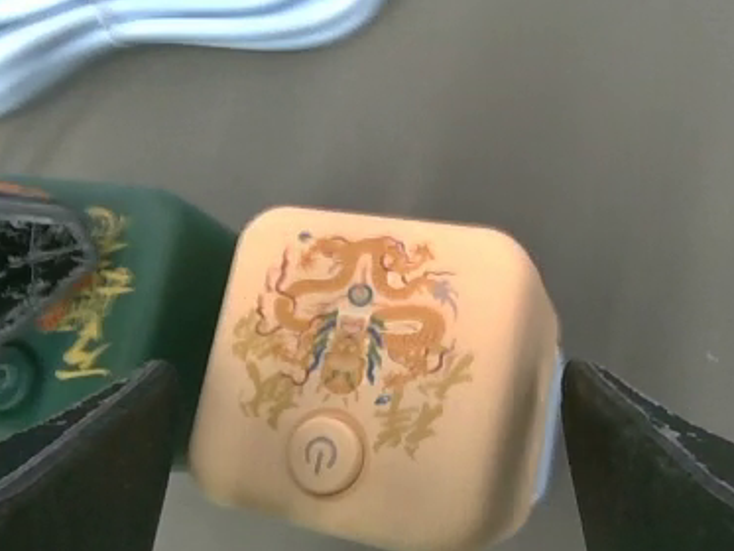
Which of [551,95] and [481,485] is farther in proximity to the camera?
[551,95]

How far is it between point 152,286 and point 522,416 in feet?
0.244

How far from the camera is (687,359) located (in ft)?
0.645

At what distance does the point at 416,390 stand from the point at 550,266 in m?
0.098

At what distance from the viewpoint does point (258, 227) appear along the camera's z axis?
14.6 centimetres

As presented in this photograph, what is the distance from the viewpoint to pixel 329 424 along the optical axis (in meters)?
0.130

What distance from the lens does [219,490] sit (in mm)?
137

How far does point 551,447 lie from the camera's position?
0.195 m

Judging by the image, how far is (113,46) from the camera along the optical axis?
0.921 ft

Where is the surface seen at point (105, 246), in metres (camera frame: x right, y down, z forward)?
(-0.052, -0.006, 0.155)

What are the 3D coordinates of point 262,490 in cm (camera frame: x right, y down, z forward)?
(-1.8, 3.7, 13.3)

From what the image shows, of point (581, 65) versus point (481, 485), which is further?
point (581, 65)

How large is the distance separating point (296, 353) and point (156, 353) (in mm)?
32

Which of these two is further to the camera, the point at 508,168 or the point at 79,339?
the point at 508,168

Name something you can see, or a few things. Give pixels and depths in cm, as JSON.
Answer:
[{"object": "orange dragon-print plug", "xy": [370, 367], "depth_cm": 13.2}]

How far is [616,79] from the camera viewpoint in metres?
0.221

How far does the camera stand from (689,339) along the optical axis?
0.648 feet

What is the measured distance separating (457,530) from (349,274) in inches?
1.85
